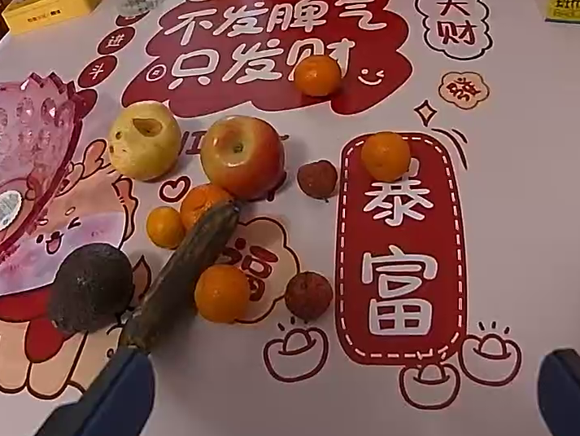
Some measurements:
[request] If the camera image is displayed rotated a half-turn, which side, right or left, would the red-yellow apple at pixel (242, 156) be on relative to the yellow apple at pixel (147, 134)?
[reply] Left.
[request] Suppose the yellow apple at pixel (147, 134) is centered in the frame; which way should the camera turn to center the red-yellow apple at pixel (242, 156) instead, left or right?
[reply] Right.
